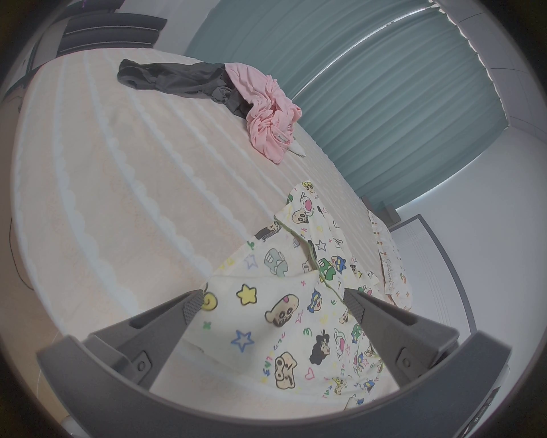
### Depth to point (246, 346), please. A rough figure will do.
approx. 120 millimetres

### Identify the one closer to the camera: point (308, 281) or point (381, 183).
point (308, 281)

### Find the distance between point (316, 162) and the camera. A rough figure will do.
approx. 738 millimetres

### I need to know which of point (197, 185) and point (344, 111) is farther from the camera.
point (344, 111)

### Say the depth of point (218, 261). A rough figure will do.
approx. 162 millimetres

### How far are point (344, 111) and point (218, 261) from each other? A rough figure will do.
approx. 1591 millimetres

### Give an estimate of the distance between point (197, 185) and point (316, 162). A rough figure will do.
approx. 692 millimetres

